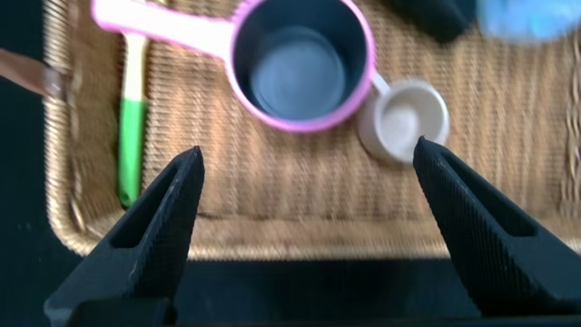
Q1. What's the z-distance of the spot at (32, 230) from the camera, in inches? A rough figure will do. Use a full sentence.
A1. From the lens, the spot at (32, 230) is about 9 in away.

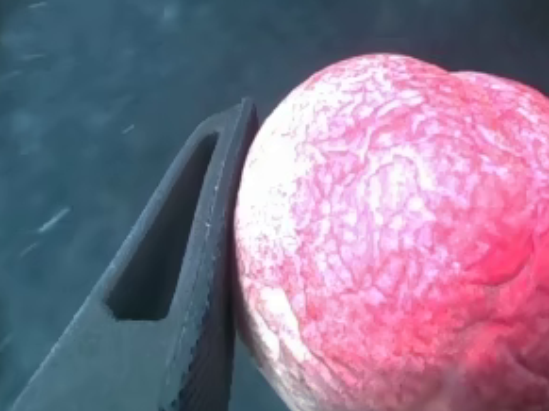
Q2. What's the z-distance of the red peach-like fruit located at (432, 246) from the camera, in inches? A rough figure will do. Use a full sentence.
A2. From the lens, the red peach-like fruit located at (432, 246) is about 3 in away.

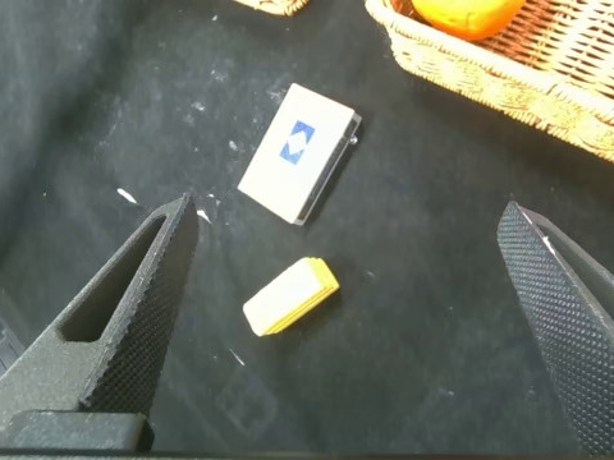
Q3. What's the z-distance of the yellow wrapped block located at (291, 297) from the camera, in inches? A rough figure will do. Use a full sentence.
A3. From the lens, the yellow wrapped block located at (291, 297) is about 12 in away.

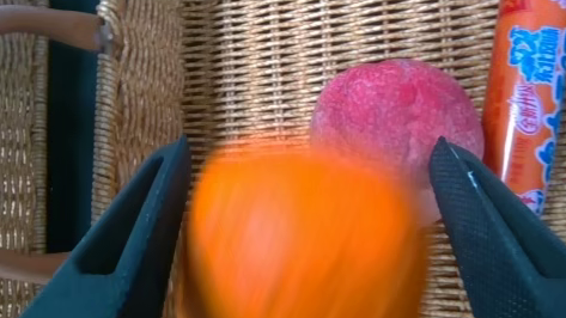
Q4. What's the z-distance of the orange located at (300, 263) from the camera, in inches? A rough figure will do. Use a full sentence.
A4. From the lens, the orange located at (300, 263) is about 3 in away.

